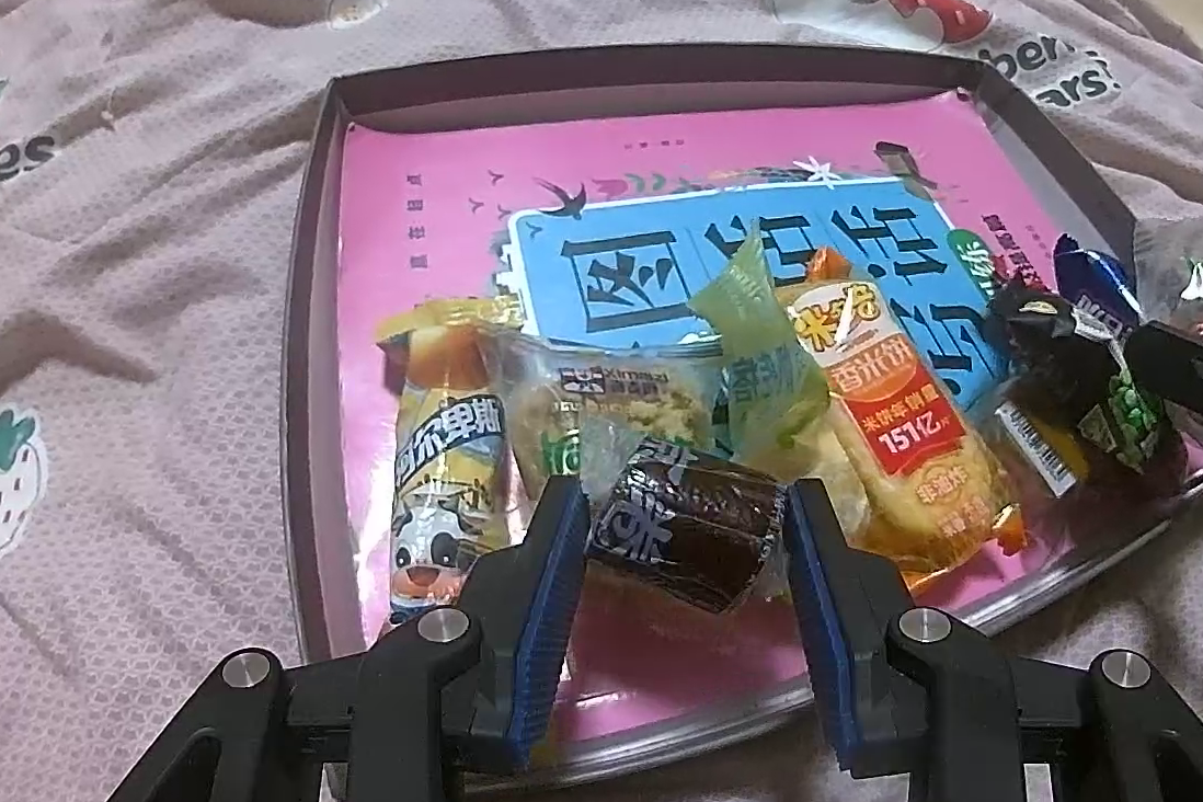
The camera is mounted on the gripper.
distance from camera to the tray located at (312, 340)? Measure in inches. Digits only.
6.2
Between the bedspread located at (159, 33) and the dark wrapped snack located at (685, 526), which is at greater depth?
bedspread
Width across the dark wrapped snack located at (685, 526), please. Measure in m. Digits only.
0.028
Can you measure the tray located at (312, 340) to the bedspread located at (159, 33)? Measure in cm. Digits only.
23.3
